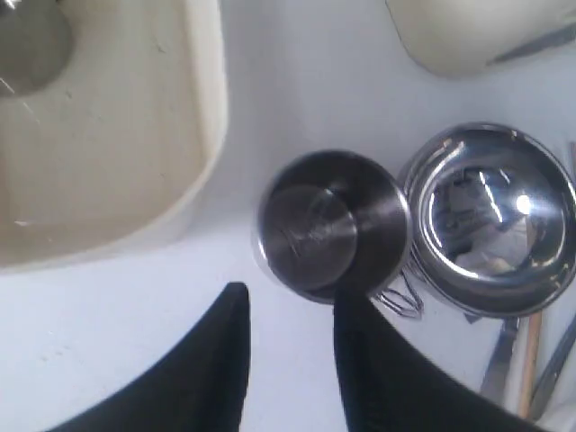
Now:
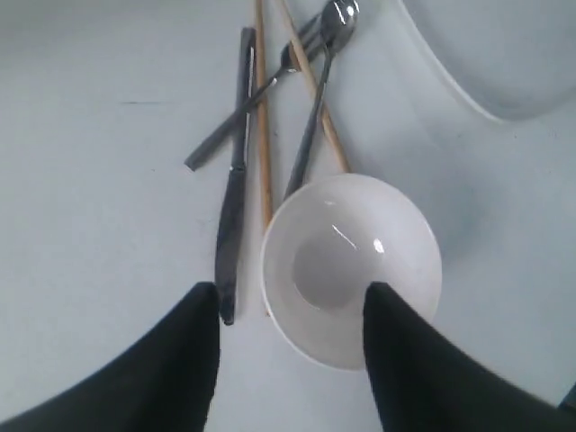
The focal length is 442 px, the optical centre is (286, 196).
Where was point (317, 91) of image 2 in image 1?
out of view
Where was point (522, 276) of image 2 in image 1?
out of view
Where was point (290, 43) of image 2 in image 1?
out of view
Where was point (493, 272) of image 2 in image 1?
out of view
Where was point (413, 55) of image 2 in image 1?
out of view
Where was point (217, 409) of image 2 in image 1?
out of view
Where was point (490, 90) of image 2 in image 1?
out of view
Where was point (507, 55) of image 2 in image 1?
out of view
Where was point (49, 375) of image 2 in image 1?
out of view
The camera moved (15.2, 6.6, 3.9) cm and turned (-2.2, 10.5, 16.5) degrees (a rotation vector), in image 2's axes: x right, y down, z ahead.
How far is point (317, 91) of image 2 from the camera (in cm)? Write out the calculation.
In image 1: out of view, so can't triangulate
Depth ≈ 32.9 cm
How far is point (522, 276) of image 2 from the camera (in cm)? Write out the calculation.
In image 1: out of view, so can't triangulate
Depth ≈ 33.2 cm
